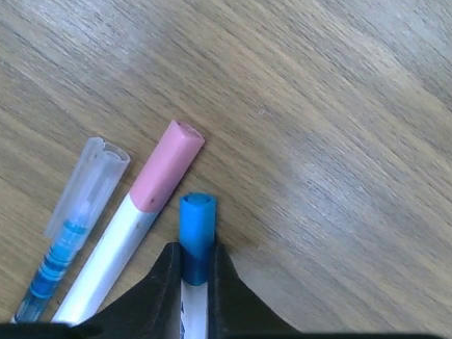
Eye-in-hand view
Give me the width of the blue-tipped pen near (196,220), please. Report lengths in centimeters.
1.2 cm
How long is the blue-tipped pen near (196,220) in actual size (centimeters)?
3.3 cm
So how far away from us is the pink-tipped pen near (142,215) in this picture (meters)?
0.139 m
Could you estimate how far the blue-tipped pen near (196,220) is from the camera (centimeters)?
13.5 cm
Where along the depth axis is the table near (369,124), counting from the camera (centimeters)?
13.1 cm
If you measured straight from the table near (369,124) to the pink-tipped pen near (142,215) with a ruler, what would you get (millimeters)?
81 mm
